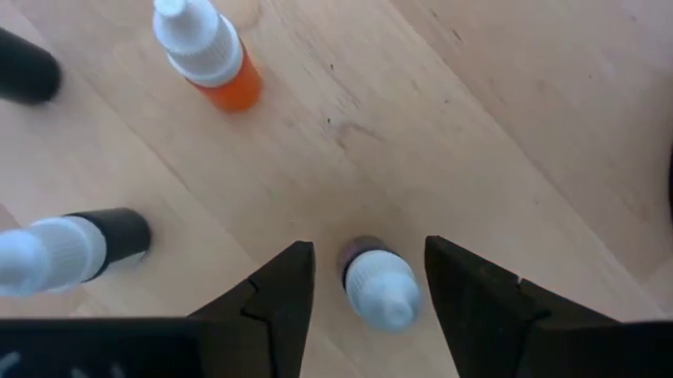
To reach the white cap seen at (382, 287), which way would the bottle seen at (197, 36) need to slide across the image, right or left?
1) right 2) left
1)

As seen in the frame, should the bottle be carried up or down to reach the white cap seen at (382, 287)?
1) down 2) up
1)

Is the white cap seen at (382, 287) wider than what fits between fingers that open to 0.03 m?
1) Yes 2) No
2)

